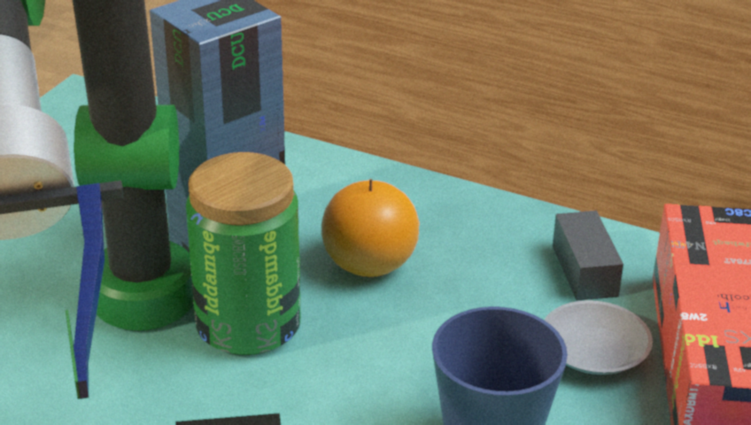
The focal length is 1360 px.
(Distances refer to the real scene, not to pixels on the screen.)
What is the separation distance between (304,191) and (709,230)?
0.341m

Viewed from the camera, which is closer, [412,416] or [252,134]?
[412,416]

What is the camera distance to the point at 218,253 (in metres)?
0.911

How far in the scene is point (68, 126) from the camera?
3.997ft

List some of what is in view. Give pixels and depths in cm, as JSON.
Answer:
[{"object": "jar", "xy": [244, 252], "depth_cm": 90.7}]

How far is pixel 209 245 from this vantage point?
91.1cm

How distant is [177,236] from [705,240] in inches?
15.76

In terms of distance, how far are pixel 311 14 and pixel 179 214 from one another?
1.880 feet

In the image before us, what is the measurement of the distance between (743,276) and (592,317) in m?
0.116

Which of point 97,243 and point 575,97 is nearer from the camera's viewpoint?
point 97,243

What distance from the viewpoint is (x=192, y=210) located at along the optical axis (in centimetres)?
91.7

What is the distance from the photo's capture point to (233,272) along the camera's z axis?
0.917 meters

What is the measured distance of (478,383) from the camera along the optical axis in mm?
905

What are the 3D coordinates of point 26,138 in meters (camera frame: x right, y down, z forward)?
(-0.180, -0.038, 0.702)

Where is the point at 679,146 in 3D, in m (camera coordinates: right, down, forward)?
(0.322, -0.070, 1.441)

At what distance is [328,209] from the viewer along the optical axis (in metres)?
1.023

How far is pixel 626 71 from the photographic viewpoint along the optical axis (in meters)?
1.422
